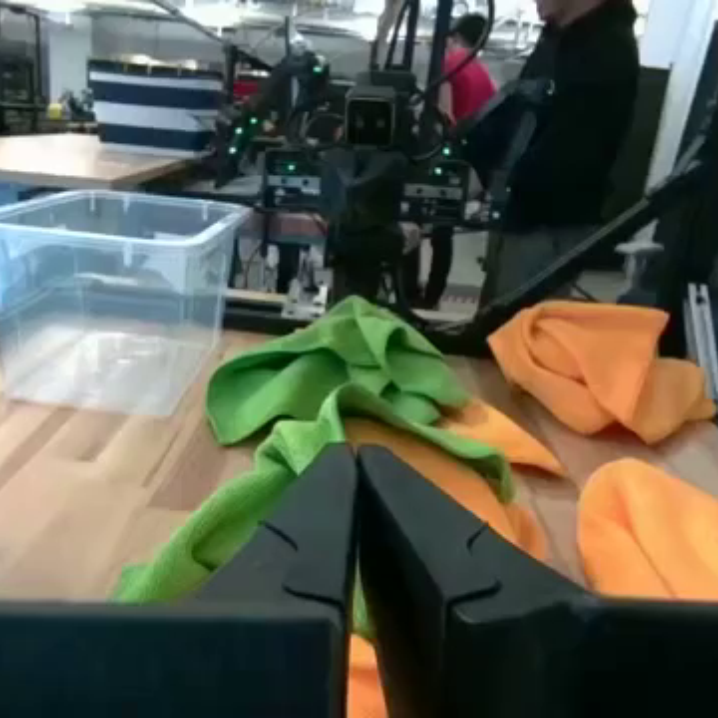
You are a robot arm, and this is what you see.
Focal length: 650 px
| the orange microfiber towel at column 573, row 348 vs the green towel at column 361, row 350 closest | green towel |
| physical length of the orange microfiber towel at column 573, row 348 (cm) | 20 |
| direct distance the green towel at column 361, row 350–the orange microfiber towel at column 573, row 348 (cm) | 24 |
